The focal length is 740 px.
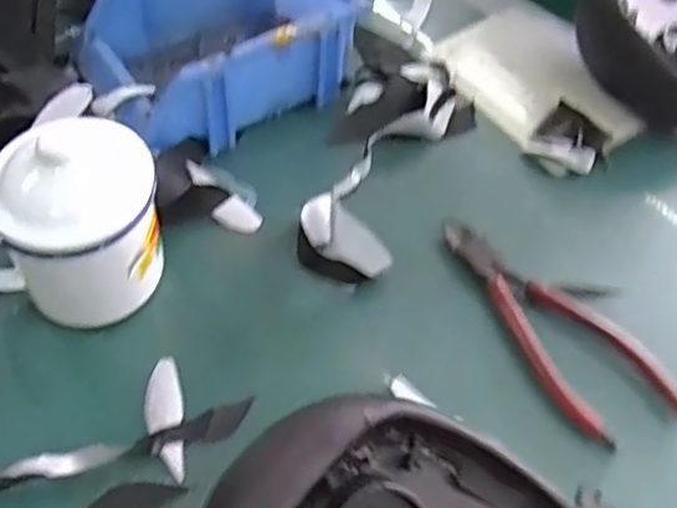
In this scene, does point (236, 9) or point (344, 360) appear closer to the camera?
point (344, 360)

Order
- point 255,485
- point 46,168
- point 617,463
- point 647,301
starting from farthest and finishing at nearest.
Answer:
point 647,301
point 617,463
point 46,168
point 255,485

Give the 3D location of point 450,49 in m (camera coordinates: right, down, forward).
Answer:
(0.087, -0.160, 0.570)

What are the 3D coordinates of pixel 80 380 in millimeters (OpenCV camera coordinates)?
(-142, 69, 401)

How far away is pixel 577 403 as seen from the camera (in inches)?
15.70

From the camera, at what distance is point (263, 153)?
19.74 inches

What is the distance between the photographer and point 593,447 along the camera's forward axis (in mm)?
395

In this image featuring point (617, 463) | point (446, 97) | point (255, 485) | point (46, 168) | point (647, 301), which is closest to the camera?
point (255, 485)

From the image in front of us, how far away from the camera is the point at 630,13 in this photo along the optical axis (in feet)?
1.593

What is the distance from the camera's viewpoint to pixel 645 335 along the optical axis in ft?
1.413

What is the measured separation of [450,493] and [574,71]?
0.385 m

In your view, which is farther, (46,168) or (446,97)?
(446,97)

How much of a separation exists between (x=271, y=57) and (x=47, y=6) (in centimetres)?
16.5

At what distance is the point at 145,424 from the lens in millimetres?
383

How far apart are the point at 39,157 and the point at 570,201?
0.333 m

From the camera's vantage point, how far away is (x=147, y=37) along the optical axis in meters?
0.526

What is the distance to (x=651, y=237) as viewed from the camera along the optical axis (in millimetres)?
474

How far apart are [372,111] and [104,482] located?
29.6cm

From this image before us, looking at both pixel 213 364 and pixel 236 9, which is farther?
pixel 236 9

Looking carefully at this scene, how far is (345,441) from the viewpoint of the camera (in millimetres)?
249

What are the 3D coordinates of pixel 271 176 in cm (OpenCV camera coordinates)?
(-4.5, -5.2, 48.8)

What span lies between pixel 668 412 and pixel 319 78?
0.957 feet

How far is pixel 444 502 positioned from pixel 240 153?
28.6 centimetres
